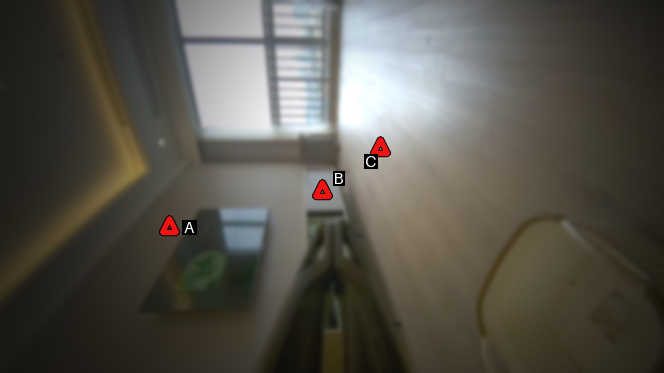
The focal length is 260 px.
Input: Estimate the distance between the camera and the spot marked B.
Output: 248 cm
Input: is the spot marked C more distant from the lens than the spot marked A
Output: no
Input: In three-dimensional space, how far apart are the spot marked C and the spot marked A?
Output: 247 cm
